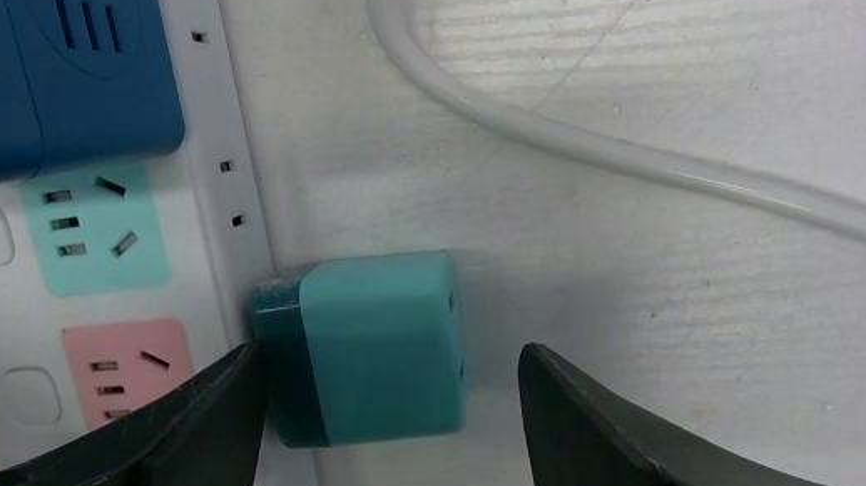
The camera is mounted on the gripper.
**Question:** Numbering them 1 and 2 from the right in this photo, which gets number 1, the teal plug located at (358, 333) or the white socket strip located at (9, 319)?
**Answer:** The teal plug.

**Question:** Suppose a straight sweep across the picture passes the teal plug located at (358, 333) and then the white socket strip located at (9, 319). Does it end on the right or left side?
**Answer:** Left.

